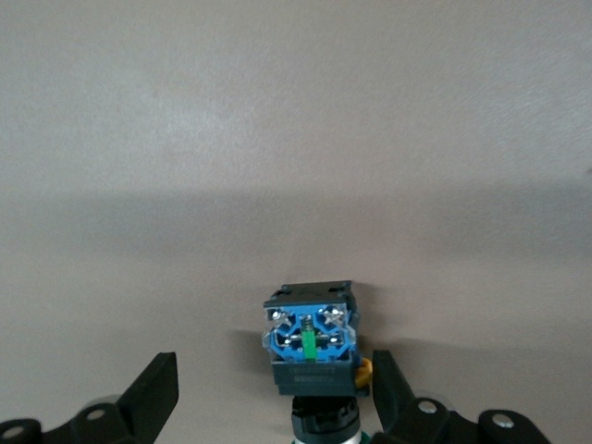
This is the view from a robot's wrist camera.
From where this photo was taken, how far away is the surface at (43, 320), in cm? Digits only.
19.4
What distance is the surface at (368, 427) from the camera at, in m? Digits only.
0.165
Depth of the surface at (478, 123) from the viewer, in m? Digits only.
0.137
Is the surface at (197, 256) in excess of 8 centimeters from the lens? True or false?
True
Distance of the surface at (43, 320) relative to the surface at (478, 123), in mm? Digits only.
235
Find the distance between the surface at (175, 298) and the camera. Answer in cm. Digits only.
17.6
